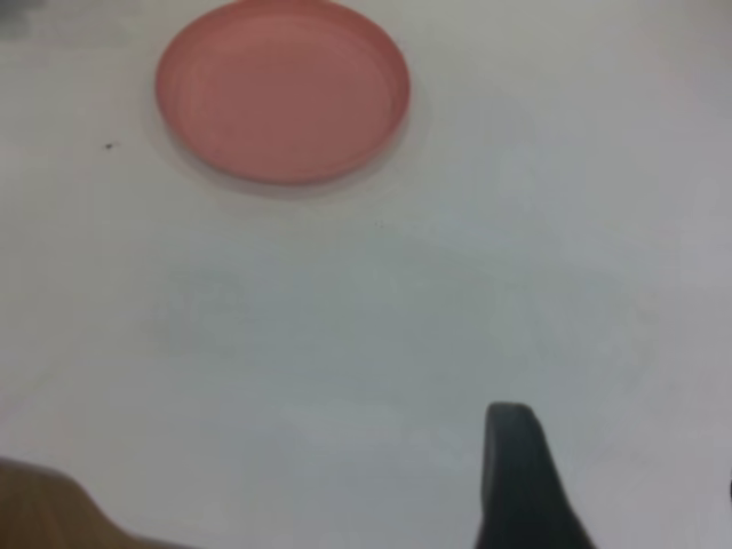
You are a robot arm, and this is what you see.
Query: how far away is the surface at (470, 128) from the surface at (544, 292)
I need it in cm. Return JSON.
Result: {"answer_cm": 16.0}
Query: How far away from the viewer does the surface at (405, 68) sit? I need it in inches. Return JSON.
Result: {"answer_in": 23.1}
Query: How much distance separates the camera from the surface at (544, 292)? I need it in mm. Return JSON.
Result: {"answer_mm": 496}
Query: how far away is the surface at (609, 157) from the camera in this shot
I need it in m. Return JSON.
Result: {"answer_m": 0.565}
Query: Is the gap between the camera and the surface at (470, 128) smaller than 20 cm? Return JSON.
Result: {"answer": false}
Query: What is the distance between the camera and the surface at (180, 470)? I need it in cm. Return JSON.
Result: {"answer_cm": 41.8}
